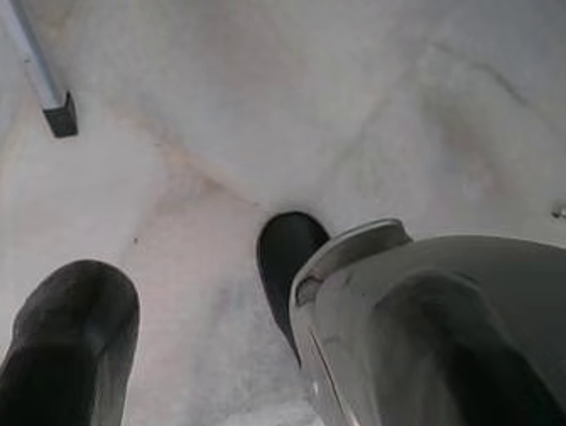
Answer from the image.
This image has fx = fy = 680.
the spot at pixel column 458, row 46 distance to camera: 0.598m
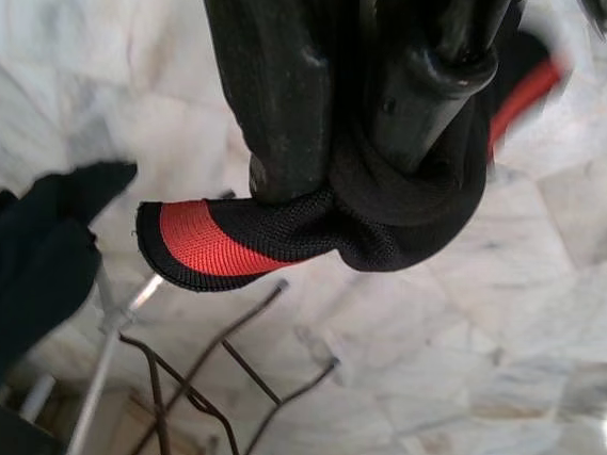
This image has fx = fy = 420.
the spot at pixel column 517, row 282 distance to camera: 1.112m
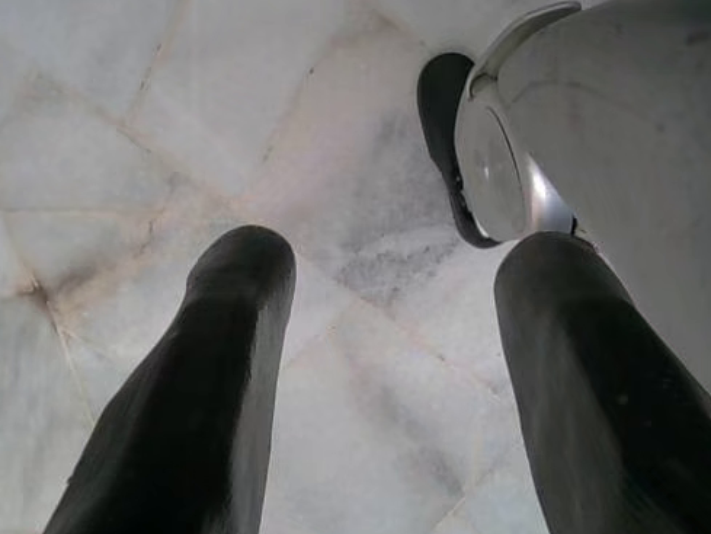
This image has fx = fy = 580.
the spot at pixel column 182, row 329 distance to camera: 0.074m
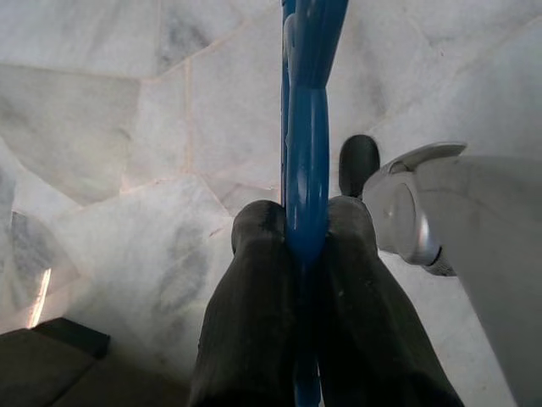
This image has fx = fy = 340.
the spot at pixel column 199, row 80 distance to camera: 0.624m
